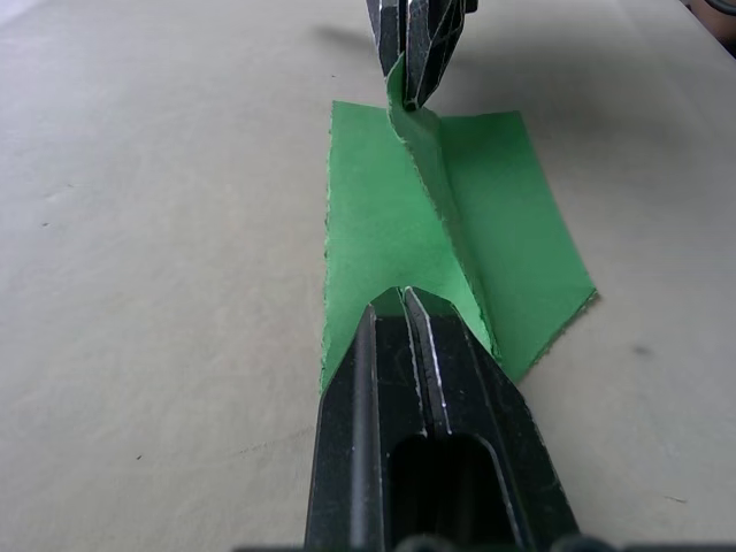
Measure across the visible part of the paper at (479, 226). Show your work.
Physical span ≈ 6.9 cm
Opposite edges: (327, 223), (566, 229)
Apparent span = √((566 − 327)² + (229 − 223)²) = 239 px
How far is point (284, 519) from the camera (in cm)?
7.6
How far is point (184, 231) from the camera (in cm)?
11.4
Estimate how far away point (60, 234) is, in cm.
11.0
